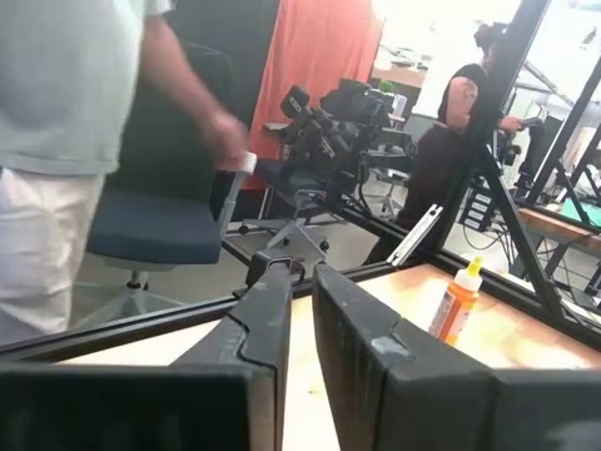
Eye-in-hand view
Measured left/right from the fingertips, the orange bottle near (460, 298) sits 20.7 centimetres right.
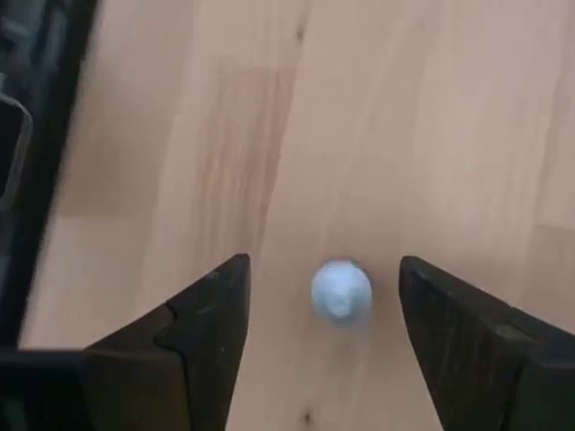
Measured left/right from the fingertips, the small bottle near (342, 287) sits 0.6 centimetres right.
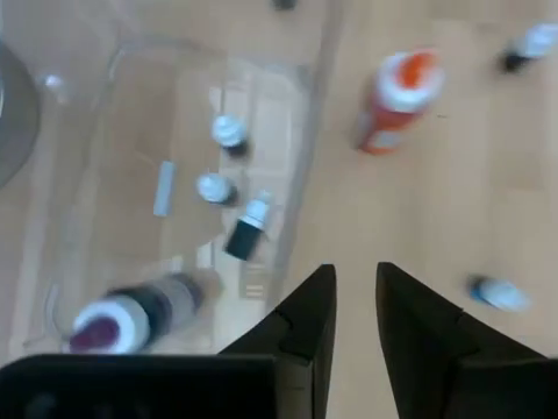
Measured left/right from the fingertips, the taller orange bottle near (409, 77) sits 3.2 centimetres right.
